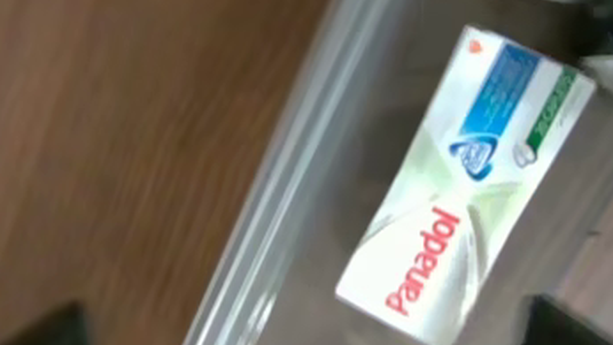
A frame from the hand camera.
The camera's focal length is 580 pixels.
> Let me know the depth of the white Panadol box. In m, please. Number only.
0.210
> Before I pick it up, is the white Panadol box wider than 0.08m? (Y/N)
N
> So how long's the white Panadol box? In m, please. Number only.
0.119
